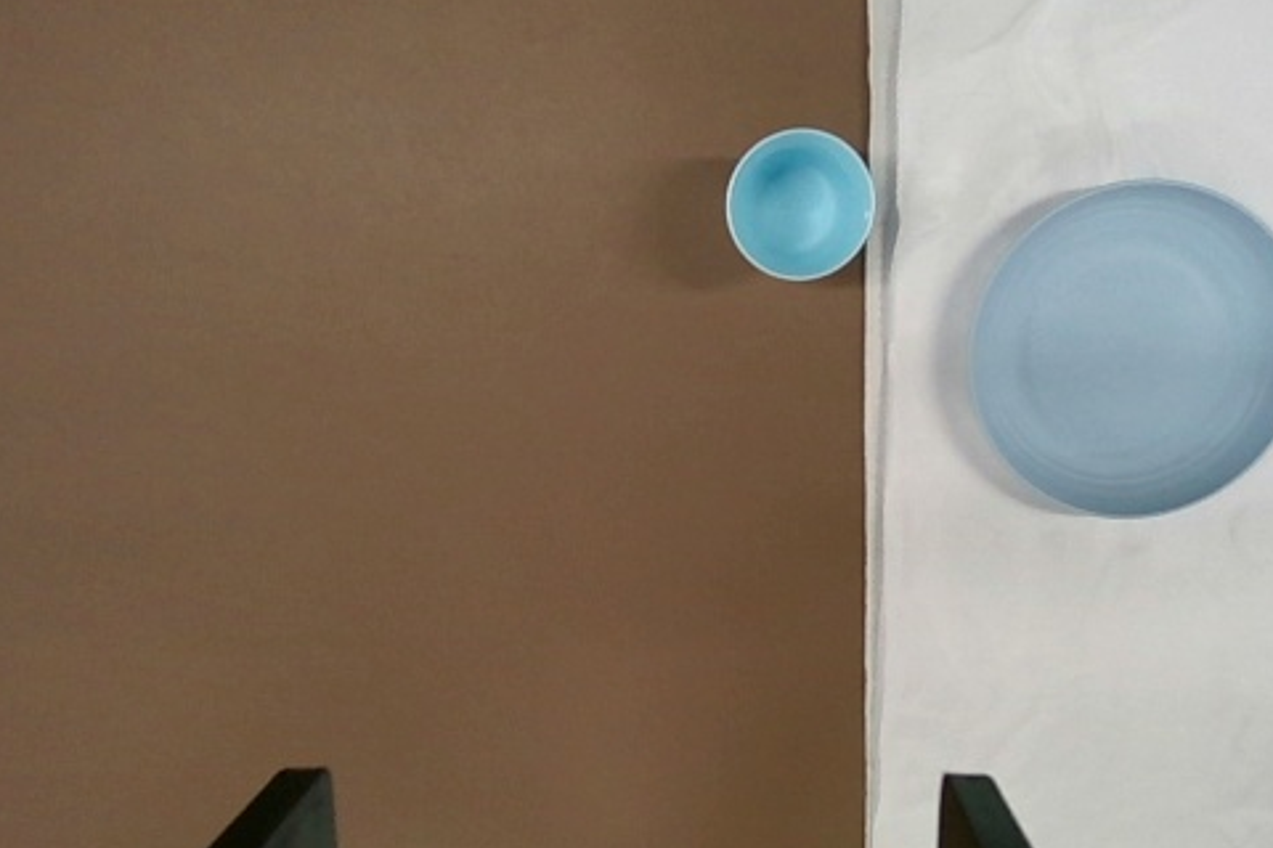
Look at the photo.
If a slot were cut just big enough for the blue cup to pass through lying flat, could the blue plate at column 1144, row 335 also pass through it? no
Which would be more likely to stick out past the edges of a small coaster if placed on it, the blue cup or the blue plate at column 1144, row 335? the blue plate
